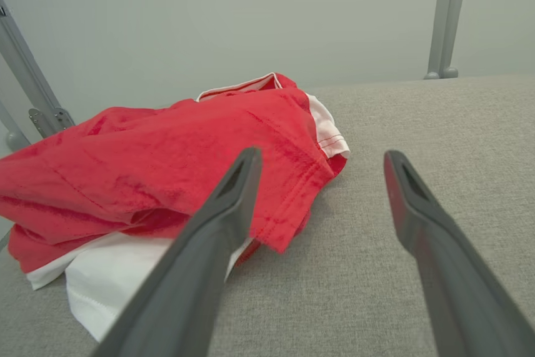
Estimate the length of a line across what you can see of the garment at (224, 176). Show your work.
Physical size ≈ 23.8 cm
Edges: (11, 220), (348, 151)
Size in the image = √((348 − 11)² + (220 − 151)²) = 344 px
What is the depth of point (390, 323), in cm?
18.1
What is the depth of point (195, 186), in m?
0.183
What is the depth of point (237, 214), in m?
0.082
